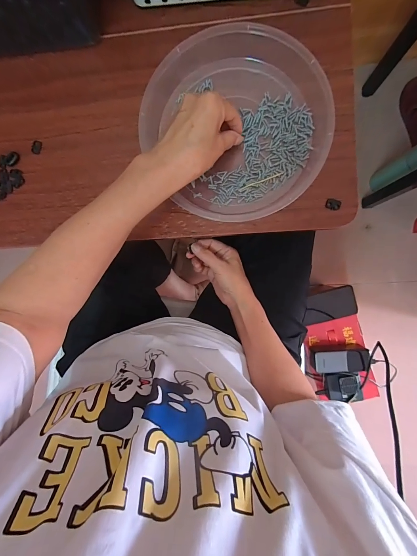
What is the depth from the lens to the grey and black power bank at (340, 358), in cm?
66.0
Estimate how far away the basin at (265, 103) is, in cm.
35.0
